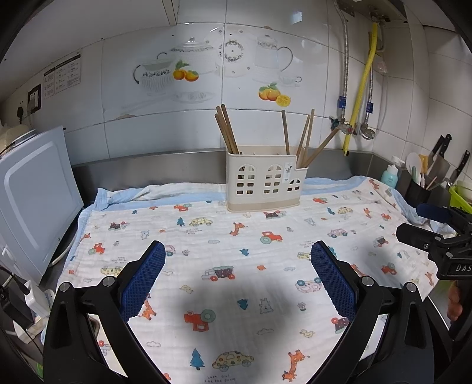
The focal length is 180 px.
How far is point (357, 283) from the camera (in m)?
0.062
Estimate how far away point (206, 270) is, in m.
0.282
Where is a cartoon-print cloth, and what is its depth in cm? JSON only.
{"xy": [238, 305], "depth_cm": 22.9}
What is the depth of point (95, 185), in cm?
42.2
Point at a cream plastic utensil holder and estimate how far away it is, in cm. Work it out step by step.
Position in the image: (262, 177)
Edge pixels: (266, 146), (266, 210)
Apparent size = 210 - 146 = 64 px
Physical size ~ 15.3 cm
Distance from the camera = focal length * physical size / apparent size = 180 * 15.3 / 64 = 43.0 cm
